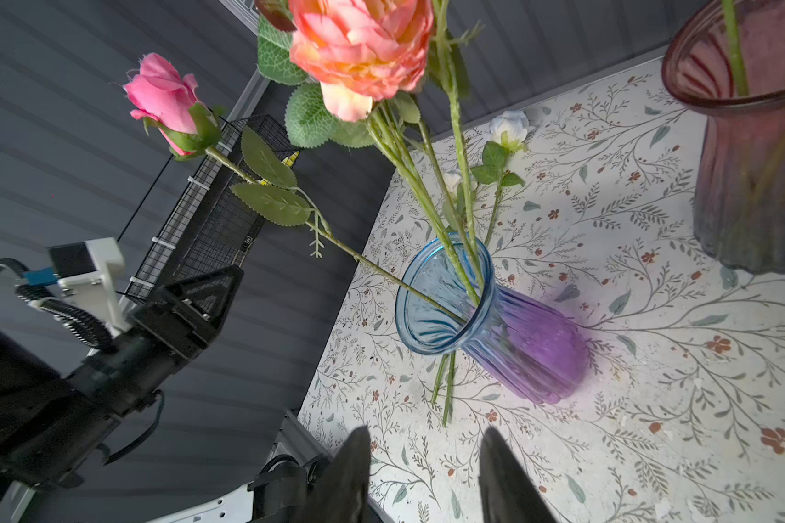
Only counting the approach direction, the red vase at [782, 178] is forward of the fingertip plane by 15 cm.
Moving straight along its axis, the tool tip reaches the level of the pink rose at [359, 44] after 10 cm.
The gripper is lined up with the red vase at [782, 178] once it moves 24 cm to the right and 4 cm up.
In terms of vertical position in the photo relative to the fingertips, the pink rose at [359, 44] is further up.
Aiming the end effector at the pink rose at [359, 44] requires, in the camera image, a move up.
